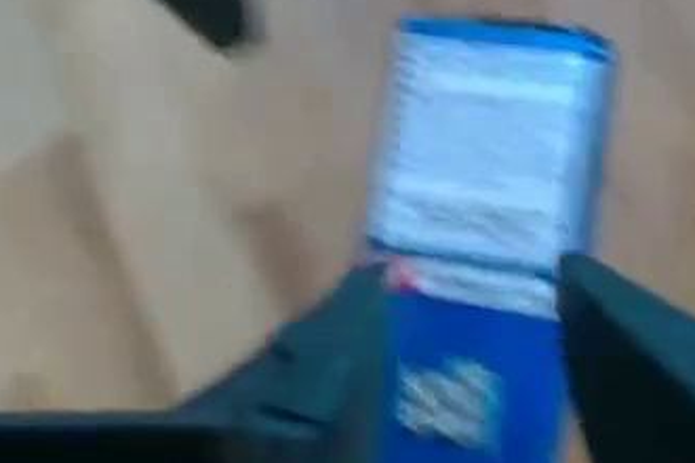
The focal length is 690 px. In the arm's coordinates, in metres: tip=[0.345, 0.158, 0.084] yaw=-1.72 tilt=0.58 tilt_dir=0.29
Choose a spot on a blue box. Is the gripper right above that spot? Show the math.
Blue box: at (489, 194)
Spot straight below the gripper: (496, 279)
Error right in the picture ~ -0.001 m
Error up in the picture ~ 0.015 m
Picture right, in the arm's axes = (cos(yaw), sin(yaw)) = (cos(-1.72), sin(-1.72)) = (-0.149, -0.989)
Picture up, in the arm's axes = (-sin(yaw), cos(yaw)) = (0.989, -0.149)
Move = error right * picture right + error up * picture up = -0.001 * (-0.149, -0.989) + 0.015 * (0.989, -0.149) = (0.015, -0.001) m
Goal = tip + move = (0.345, 0.158) + (0.015, -0.001) = (0.360, 0.157) m
Length of the move = sqrt(0.015**2 + (-0.001)**2) = 0.015 m
Lined up (within 0.02 m)? 0.015 < 0.02, so yes
